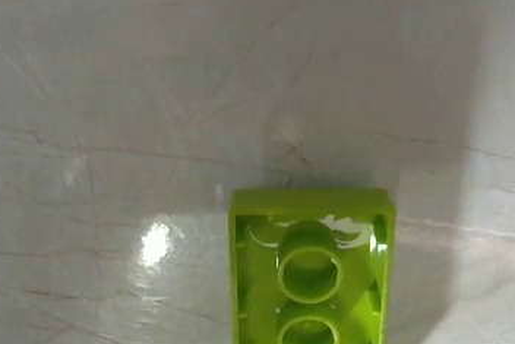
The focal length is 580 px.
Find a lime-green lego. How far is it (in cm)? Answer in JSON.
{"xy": [310, 341], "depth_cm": 12.2}
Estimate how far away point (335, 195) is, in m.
0.114
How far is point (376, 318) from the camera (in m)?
0.118
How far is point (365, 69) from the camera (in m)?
0.112
